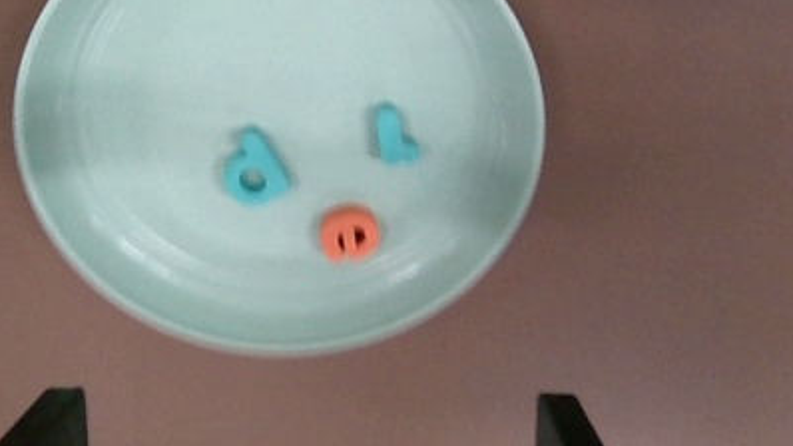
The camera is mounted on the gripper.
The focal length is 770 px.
tool tip to the mint-green plate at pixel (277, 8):
16.6 cm
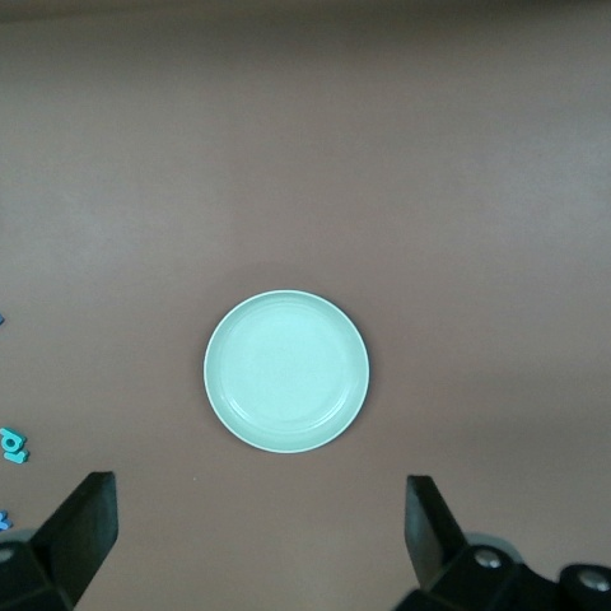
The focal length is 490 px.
tool tip to the mint-green plate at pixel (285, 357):
44.7 cm
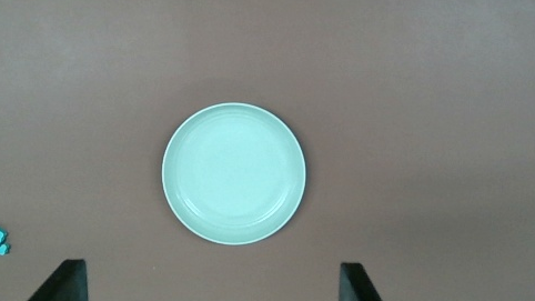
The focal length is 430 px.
tool tip to the mint-green plate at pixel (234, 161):
44.8 cm
